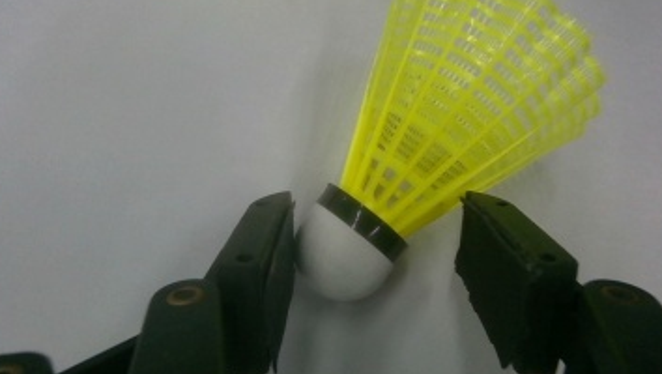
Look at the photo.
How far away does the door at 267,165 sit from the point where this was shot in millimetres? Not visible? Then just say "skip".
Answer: skip
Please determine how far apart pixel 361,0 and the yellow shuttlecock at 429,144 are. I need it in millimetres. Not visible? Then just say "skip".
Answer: 97 millimetres
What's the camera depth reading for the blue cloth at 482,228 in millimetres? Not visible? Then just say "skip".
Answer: skip
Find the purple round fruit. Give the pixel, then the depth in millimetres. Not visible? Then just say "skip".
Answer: skip
